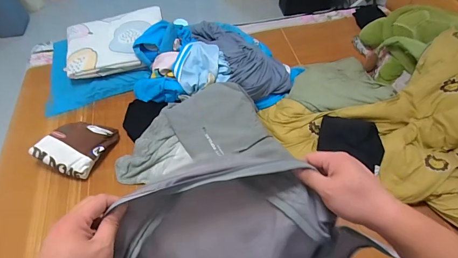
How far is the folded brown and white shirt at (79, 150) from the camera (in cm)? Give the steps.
Edge pixels: (33, 145), (115, 144)
Real size ~ 33.1 cm
Apparent size = sqrt((115 - 33)**2 + (145 - 144)**2) = 82 px
Focal length ~ 310 px
Depth = focal length * real size / apparent size = 310 * 33.1 / 82 = 125.1 cm
